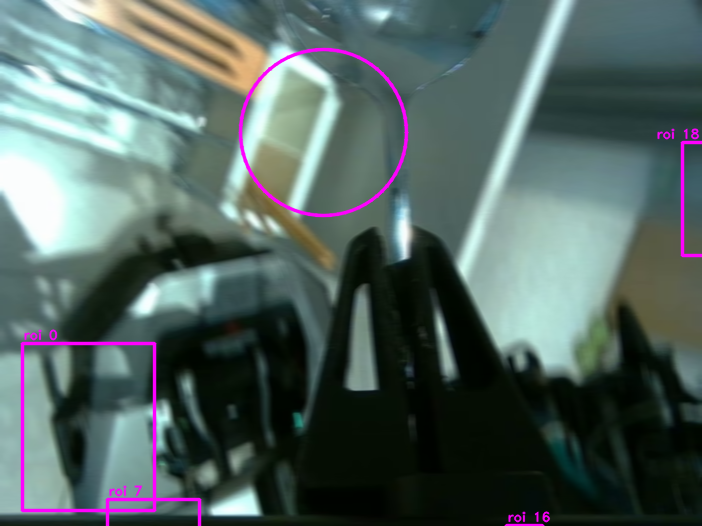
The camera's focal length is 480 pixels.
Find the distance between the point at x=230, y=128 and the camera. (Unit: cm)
49.3
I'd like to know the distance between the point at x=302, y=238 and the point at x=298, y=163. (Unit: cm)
8.2
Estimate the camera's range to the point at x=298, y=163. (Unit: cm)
50.6
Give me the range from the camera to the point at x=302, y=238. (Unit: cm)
49.3
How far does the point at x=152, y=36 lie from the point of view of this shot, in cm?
42.0
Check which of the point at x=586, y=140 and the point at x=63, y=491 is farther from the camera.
point at x=63, y=491
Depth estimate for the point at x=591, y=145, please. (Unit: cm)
73.6
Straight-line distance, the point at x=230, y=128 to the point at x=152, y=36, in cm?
10.8
